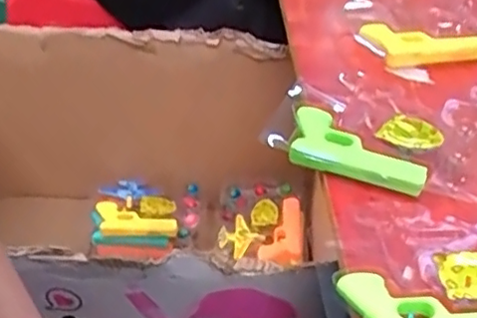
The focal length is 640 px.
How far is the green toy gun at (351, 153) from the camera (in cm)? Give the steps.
Endpoints: (292, 141), (427, 178)
Physical span ≈ 11.2 cm
Span in pixels = sqrt((427 - 292)^2 + (178 - 141)^2) = 140 px
Distance = focal length * physical span / span in pixels = 640 * 11.2 / 140 = 51.2 cm
